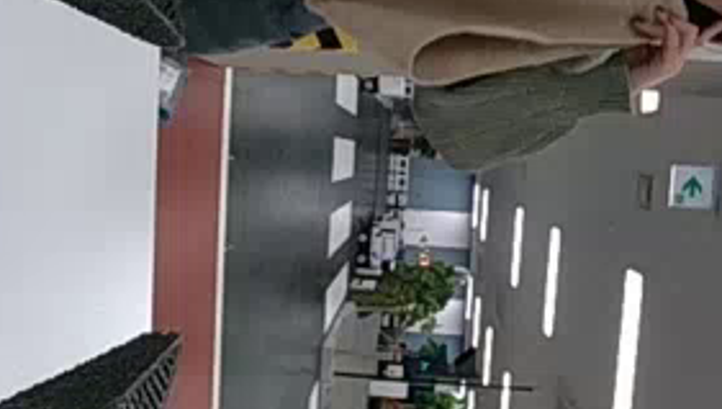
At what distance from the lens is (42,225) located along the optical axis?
42.3 centimetres

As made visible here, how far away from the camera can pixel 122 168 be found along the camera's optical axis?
52.0 cm

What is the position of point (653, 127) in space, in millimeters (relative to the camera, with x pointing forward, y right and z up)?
(3773, 2079, 546)

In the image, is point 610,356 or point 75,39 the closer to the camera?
point 75,39

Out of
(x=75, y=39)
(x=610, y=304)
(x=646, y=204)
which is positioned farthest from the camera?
(x=610, y=304)

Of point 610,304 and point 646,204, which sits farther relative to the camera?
point 610,304

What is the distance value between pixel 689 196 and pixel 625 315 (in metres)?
1.499

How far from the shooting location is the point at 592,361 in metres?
4.863

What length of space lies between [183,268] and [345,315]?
18.898 feet

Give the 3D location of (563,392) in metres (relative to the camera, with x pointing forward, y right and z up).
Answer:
(5.659, 2.108, -1.946)

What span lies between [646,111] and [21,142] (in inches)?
168.40

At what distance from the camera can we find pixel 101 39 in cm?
47.5

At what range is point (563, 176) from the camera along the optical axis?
6.256 metres

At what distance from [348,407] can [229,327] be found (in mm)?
6028

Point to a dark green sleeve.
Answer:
(515, 114)

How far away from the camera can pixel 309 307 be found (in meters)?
5.920

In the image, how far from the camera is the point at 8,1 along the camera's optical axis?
374mm

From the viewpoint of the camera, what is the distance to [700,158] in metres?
3.092
